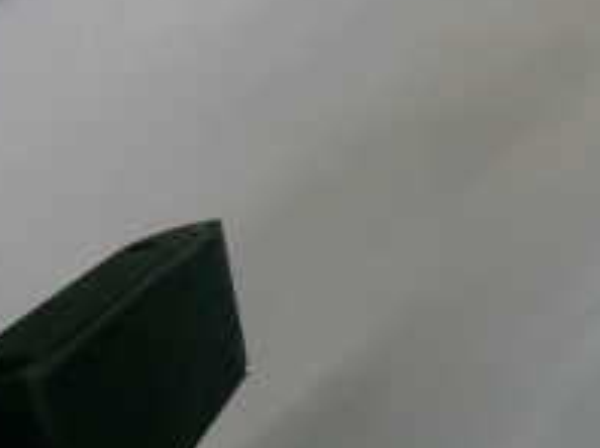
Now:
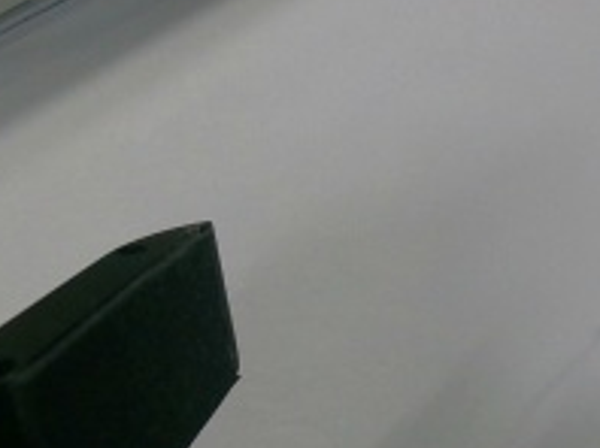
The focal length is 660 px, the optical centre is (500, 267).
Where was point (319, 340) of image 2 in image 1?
[344, 245]
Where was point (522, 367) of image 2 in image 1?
[565, 288]
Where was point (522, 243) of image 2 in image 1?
[571, 153]
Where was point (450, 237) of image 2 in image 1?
[490, 141]
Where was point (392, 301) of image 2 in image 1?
[425, 207]
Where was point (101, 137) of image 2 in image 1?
[109, 9]
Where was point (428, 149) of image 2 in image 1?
[470, 43]
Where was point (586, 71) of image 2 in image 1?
out of view
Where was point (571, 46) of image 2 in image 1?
out of view
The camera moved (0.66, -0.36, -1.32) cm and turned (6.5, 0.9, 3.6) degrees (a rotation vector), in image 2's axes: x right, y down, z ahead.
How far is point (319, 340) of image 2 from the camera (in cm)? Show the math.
Same point in image 1: (344, 245)
Lens distortion: small
With the camera's turn undone = (344, 245) rotated by (-6.5, -0.9, -3.6) degrees = (334, 330)
Disparity in x = 334 - 319 = 15 px
Pixels from centre = 334 - 500 = -166 px
Depth = (focal length · move right - pixels from centre · move ahead) / disparity = (660 · 0.66 - (-166) · (-1.32)) / 15 = (435.6 - 219.12) / 15 = 216.48 / 15 = 14.4 cm
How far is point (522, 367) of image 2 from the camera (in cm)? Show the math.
Same point in image 1: (565, 288)
Lens distortion: small
With the camera's turn undone = (565, 288) rotated by (-6.5, -0.9, -3.6) degrees = (559, 360)
Disparity in x = 559 - 522 = 37 px
Pixels from centre = 559 - 500 = 59 px
Depth = (focal length · move right - pixels from centre · move ahead) / disparity = (660 · 0.66 - 59 · (-1.32)) / 37 = (435.6 - (-77.88)) / 37 = 513.48 / 37 = 13.9 cm
